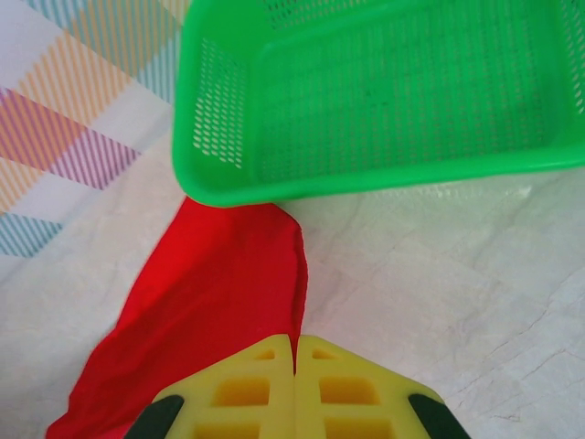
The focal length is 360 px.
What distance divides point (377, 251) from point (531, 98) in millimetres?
192

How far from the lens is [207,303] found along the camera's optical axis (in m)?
0.405

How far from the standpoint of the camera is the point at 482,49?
1.115 ft

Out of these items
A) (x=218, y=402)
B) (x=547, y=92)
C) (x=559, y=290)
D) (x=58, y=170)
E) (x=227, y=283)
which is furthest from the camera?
(x=58, y=170)

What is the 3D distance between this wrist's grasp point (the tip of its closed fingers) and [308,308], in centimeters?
27.8

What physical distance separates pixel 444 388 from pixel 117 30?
1.557 ft

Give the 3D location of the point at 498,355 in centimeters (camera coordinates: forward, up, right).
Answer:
(28.9, -10.9, 17.1)

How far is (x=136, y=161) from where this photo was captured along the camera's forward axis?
0.515 meters

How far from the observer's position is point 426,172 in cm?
24.5

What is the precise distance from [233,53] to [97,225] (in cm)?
31.3

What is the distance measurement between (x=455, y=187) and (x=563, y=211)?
0.275ft

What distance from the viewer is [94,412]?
1.446 feet

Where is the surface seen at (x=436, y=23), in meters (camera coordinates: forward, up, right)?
(0.364, 0.202, 0.152)

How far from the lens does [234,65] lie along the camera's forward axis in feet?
1.392

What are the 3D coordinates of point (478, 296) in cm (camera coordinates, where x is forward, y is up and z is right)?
(30.4, -6.5, 16.2)

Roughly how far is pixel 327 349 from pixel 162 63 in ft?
1.472

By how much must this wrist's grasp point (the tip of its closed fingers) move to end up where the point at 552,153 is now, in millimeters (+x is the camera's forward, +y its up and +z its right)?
(125, 76, 160)

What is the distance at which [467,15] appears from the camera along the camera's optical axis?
1.155 ft

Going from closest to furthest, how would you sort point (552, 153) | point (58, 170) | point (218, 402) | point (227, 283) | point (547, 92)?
point (218, 402) → point (552, 153) → point (547, 92) → point (227, 283) → point (58, 170)

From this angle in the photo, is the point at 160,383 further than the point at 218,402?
Yes

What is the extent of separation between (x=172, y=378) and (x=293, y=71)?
384 millimetres

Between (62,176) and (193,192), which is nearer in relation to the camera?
(193,192)

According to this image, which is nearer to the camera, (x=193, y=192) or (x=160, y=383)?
(x=193, y=192)

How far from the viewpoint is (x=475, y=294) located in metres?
0.305

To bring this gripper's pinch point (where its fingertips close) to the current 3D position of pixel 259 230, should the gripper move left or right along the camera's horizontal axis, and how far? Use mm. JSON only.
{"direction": "left", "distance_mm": 34}

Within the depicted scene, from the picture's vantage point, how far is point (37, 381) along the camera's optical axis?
1.664 ft

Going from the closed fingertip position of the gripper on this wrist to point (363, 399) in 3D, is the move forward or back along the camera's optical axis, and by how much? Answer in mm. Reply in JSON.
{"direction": "back", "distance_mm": 21}
